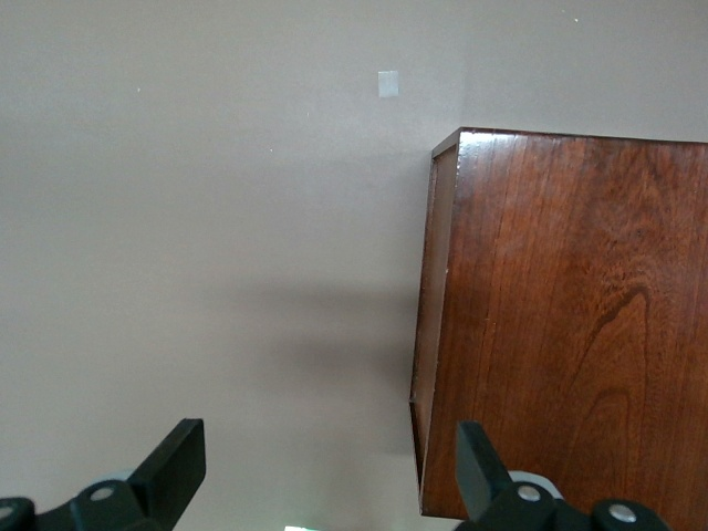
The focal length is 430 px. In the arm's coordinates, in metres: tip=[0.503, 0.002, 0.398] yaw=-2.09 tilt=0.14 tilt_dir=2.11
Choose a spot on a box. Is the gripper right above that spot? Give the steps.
Box: at (575, 320)
Going straight down, the gripper lands at: (370, 253)
Offset right in the picture ≈ 0.175 m
Offset up in the picture ≈ -0.022 m
Picture right, in the arm's axes = (cos(yaw), sin(yaw)) = (cos(-2.09), sin(-2.09)) = (-0.496, -0.868)
Picture up, in the arm's axes = (-sin(yaw), cos(yaw)) = (0.868, -0.496)
Move = offset right × picture right + offset up × picture up = 0.175 × (-0.496, -0.868) + (-0.022) × (0.868, -0.496) = (-0.106, -0.141) m
New position = tip + move = (0.503, 0.002) + (-0.106, -0.141) = (0.397, -0.139) m
Length of the move = √((-0.106)² + (-0.141)²) = 0.176 m
Lined up (within 0.02 m)? 0.176 ≥ 0.02, so no
